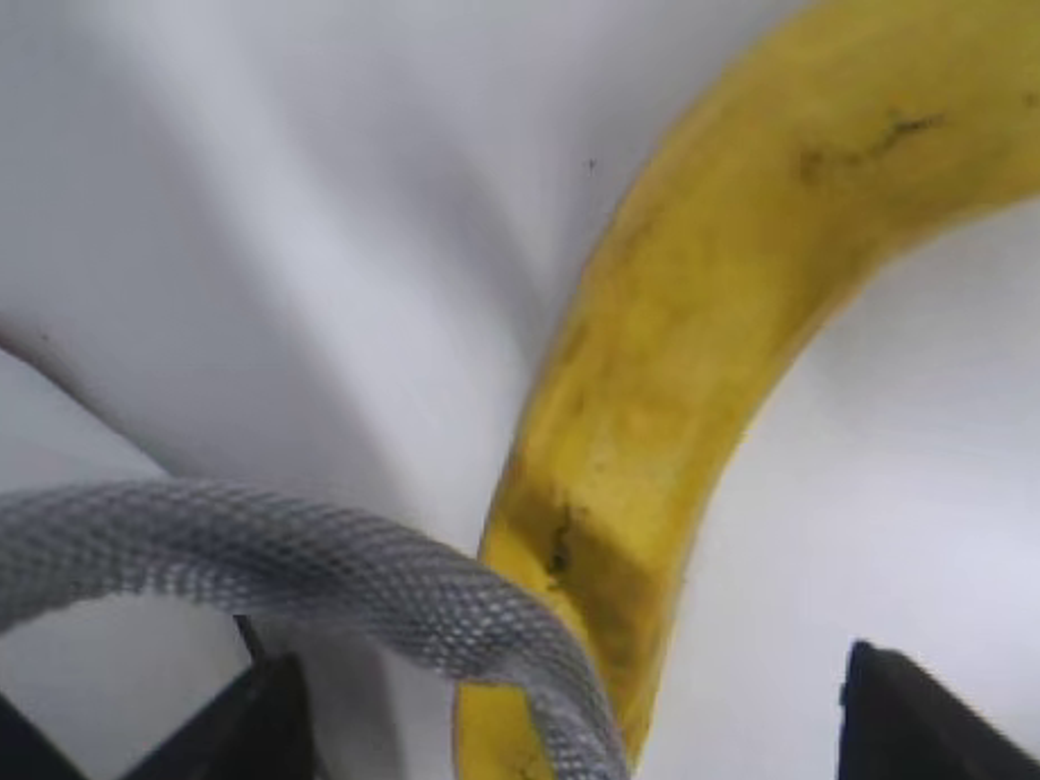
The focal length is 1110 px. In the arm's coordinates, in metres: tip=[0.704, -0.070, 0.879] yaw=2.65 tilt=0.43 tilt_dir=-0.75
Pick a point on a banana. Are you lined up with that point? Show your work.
Banana: pixel (885, 123)
Spot straight below the gripper: (758, 500)
Offset right in the picture ≈ 0.021 m
Offset up in the picture ≈ 0.064 m
Picture right, in the arm's axes = (cos(yaw), sin(yaw)) = (cos(2.65), sin(2.65)) = (-0.882, 0.472)
Picture up, in the arm's axes = (-sin(yaw), cos(yaw)) = (-0.472, -0.882)
Move = offset right · picture right + offset up · picture up = 0.021 · (-0.882, 0.472) + 0.064 · (-0.472, -0.882) = (-0.049, -0.047) m
New position = tip + move = (0.704, -0.070) + (-0.049, -0.047) = (0.655, -0.117) m
Length of the move = √((-0.049)² + (-0.047)²) = 0.068 m
Lined up (within 0.02 m)? 0.068 ≥ 0.02, so no
